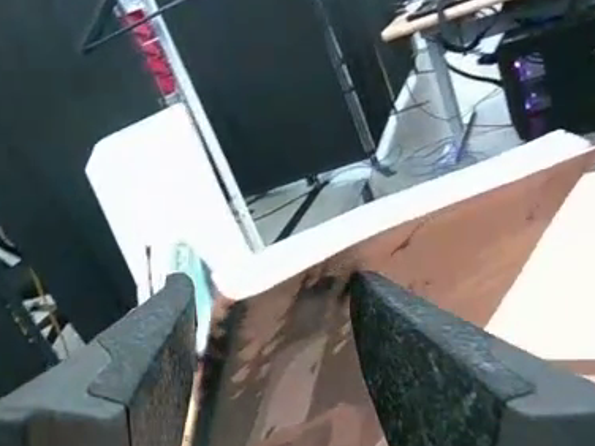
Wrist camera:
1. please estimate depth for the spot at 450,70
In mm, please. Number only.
2821
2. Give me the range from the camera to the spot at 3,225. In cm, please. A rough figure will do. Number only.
129
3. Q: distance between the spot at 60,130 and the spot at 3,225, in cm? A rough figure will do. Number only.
34
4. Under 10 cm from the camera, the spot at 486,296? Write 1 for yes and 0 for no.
0
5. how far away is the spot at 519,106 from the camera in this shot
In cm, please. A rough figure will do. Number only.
250
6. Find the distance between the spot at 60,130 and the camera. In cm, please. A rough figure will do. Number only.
145
